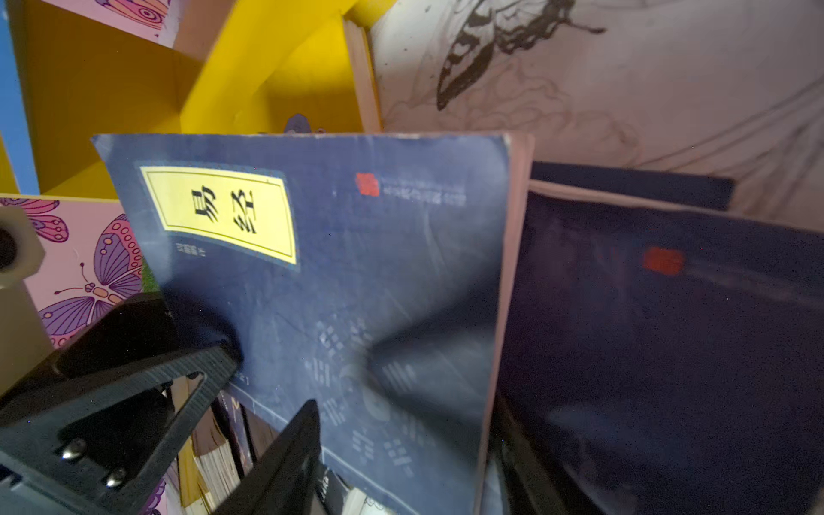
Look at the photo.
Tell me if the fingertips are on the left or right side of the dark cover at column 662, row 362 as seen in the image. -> left
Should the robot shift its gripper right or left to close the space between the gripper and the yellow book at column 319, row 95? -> left
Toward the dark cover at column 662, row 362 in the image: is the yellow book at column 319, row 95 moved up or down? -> down
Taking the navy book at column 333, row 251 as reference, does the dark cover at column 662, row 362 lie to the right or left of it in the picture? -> right
